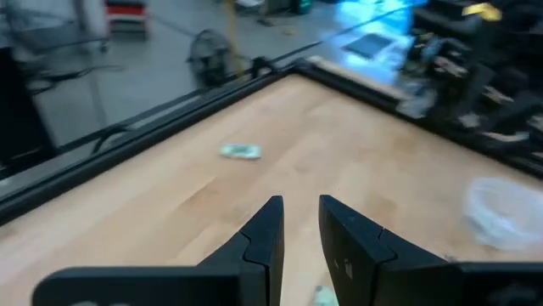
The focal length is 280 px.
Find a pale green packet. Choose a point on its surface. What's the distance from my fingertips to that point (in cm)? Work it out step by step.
Where the fingertips would meet: pixel (299, 204), depth: about 11.0 cm
Pale green packet: pixel (232, 150), depth: about 43.9 cm
Forward = object depth - fingertip depth = 43.9 - 11.0 = 32.9 cm
Right of the fingertips: about -7.5 cm
Down from the fingertips: about -2.8 cm
Distance = sqrt(forward^2 + right^2 + down^2) = sqrt(32.9^2 + (-7.5)^2 + (-2.8)^2) = 33.9 cm
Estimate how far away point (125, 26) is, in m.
2.904
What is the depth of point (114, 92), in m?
2.066
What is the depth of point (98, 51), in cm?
252.6
